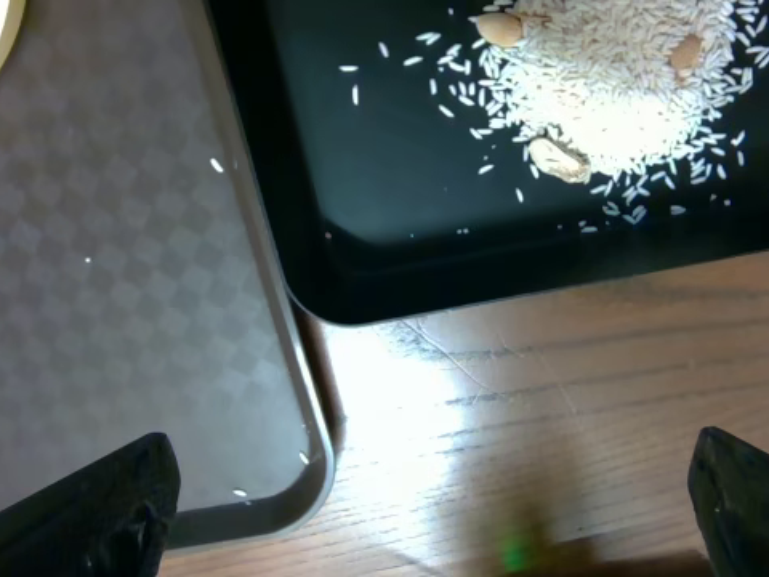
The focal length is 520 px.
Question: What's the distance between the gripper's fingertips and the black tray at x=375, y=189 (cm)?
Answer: 15.4

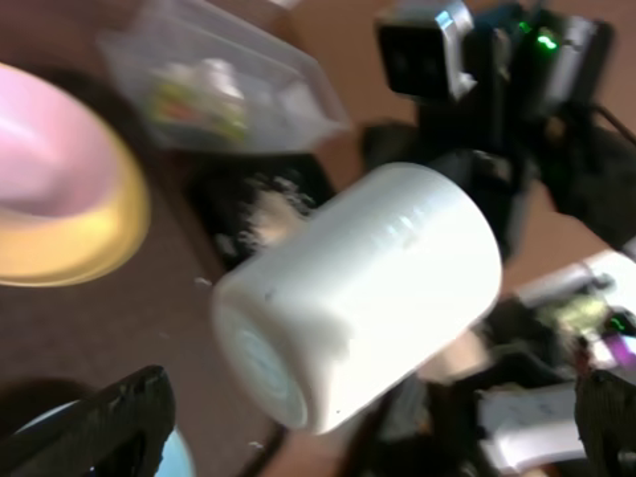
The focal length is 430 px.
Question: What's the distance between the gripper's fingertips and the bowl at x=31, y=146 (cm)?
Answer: 38.3

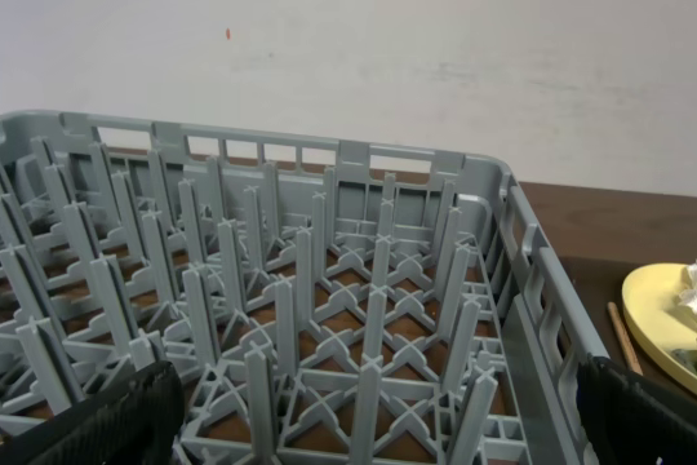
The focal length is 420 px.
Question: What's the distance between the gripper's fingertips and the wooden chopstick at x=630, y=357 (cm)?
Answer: 30.2

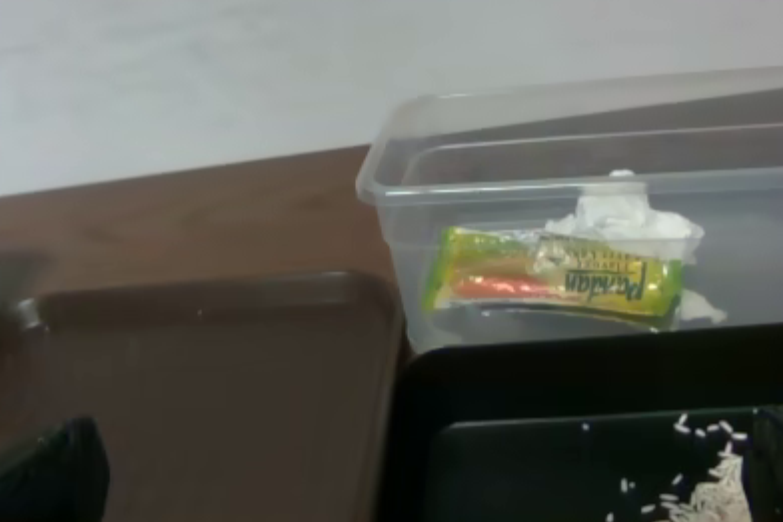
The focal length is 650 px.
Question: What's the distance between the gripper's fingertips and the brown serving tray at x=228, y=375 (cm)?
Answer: 30.3

